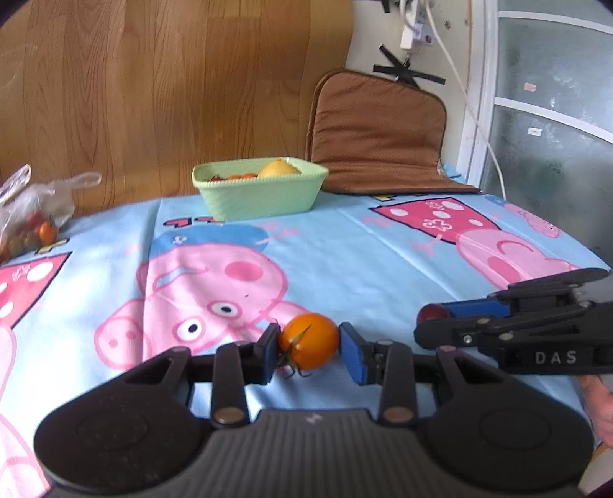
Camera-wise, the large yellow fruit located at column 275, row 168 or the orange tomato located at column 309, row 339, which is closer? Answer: The orange tomato
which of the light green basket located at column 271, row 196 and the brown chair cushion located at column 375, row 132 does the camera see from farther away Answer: The brown chair cushion
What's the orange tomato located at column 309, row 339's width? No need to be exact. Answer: 30 mm
